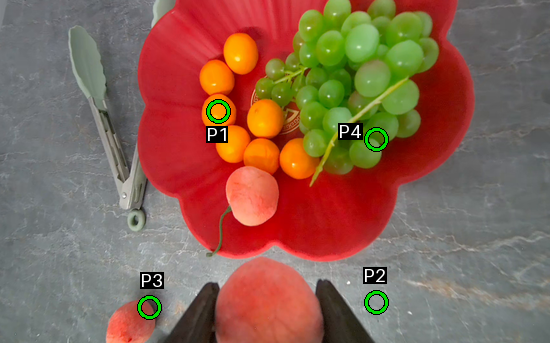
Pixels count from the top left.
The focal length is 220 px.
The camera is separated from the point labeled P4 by fourteen centimetres.
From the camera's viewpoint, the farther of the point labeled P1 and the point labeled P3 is the point labeled P3.
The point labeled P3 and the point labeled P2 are twenty-three centimetres apart.
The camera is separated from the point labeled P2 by eighteen centimetres.
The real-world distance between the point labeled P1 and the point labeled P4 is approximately thirteen centimetres.
